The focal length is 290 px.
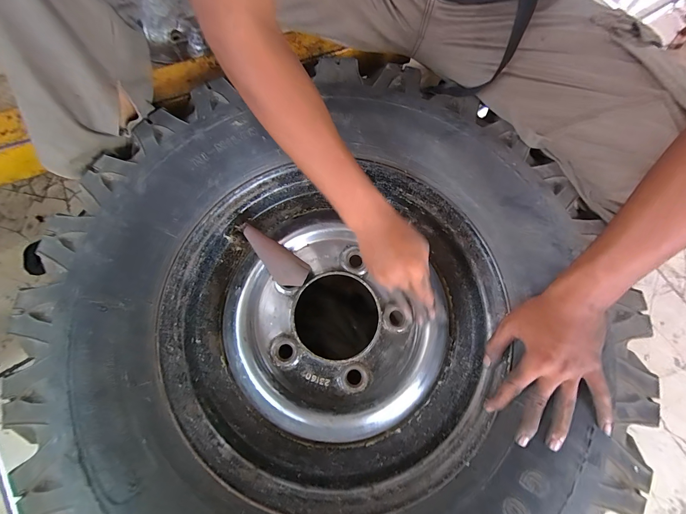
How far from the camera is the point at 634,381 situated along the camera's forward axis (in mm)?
335

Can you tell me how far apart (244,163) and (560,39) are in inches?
16.51

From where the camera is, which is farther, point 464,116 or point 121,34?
point 464,116

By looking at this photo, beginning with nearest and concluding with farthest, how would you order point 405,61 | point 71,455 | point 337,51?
1. point 71,455
2. point 337,51
3. point 405,61

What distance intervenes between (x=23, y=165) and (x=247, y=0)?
480 millimetres

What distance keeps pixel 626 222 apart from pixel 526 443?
248 millimetres

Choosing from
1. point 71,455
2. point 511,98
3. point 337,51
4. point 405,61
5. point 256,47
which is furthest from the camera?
point 405,61

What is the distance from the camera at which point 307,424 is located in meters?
0.348

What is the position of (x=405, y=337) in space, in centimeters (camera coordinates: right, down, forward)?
(8.6, 11.0, 39.3)

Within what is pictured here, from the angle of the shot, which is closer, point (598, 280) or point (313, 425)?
point (598, 280)

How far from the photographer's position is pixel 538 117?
0.369 m

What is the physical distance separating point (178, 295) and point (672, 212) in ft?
1.700

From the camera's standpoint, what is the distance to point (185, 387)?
354 mm

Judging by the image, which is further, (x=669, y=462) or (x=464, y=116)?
(x=669, y=462)

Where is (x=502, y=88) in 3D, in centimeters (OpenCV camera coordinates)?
(20.8, -22.0, 37.7)

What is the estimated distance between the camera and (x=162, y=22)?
1.820 feet

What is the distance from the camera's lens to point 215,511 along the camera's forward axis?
0.306m

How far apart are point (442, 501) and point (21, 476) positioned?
44.8cm

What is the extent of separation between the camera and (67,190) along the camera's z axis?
585 mm

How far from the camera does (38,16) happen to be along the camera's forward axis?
0.279 m

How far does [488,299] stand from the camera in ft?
1.278

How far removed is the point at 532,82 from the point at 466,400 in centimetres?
41.5

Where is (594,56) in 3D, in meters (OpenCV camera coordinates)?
(0.292, -0.233, 0.335)
